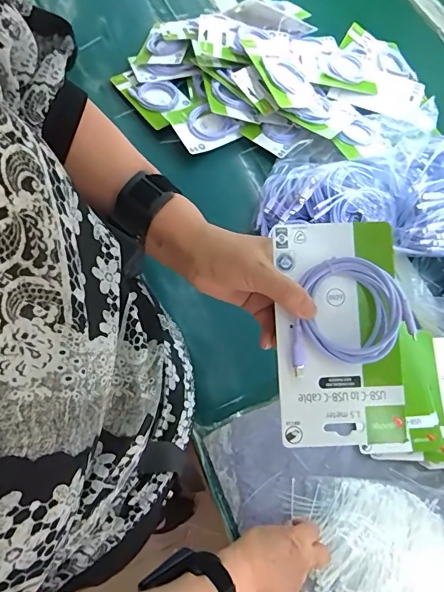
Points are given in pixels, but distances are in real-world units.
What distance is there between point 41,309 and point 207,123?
725 millimetres

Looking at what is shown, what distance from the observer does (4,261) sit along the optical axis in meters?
0.20

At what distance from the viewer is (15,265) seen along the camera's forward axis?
0.682 ft

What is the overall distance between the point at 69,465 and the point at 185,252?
20.3 centimetres

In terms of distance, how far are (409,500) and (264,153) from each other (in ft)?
2.04

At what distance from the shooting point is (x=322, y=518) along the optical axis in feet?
1.85

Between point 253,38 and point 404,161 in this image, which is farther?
point 253,38

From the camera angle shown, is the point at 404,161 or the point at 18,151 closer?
the point at 18,151

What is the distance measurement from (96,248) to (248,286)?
0.12 m

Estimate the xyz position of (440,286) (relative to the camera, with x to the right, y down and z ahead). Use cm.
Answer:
(37.5, -1.7, 74.3)

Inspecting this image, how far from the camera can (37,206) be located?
0.22 meters

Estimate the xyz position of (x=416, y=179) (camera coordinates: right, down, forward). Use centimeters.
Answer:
(31.8, -19.1, 71.0)

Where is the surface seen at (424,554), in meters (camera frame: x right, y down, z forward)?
(0.250, 0.318, 0.534)

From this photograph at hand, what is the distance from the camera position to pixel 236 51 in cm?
83.3

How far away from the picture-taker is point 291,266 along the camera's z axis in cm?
35.9

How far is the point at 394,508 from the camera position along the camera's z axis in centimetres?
55.9

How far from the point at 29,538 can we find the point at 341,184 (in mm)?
645

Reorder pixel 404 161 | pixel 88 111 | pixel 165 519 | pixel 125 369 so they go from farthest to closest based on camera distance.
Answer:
1. pixel 165 519
2. pixel 404 161
3. pixel 88 111
4. pixel 125 369

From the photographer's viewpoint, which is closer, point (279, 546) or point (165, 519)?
point (279, 546)

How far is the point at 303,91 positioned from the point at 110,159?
0.56 m

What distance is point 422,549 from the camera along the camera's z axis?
21.11 inches

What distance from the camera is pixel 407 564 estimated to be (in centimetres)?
53.0

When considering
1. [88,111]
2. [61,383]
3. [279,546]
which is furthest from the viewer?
[279,546]
